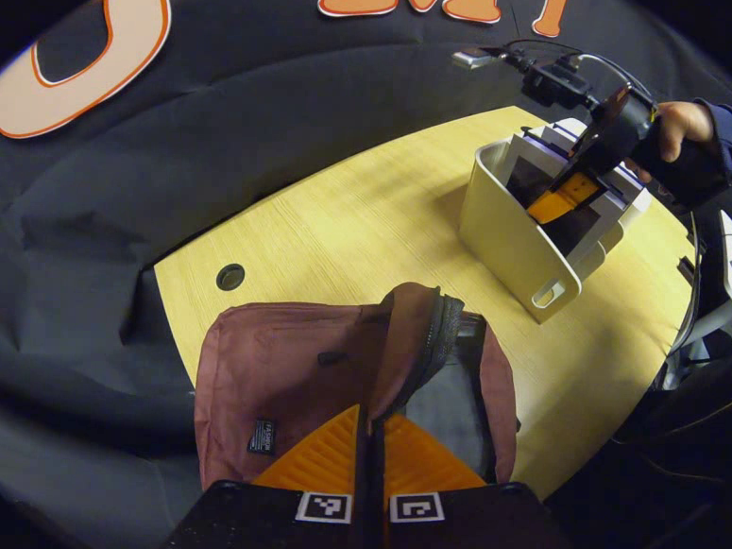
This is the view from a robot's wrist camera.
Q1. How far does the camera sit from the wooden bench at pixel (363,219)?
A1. 0.559 meters

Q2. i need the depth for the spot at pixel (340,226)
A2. 0.554 meters

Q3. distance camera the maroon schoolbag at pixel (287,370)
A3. 0.344 meters

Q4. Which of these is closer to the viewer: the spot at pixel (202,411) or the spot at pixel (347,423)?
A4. The spot at pixel (347,423)

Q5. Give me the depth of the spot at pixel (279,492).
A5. 0.061 meters

